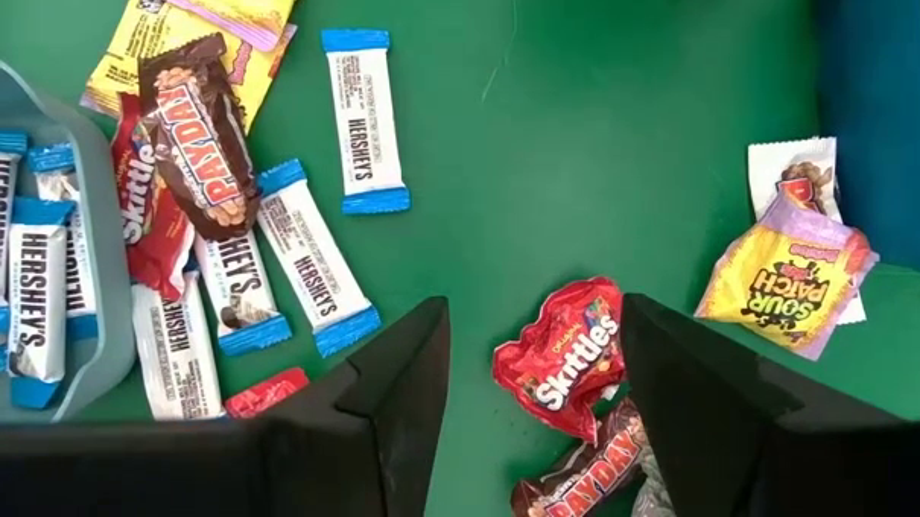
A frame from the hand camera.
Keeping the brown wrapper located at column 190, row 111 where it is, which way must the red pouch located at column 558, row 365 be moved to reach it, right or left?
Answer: Left.
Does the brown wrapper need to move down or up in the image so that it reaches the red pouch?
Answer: Down.
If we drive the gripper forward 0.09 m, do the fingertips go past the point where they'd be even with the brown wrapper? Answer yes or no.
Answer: No.
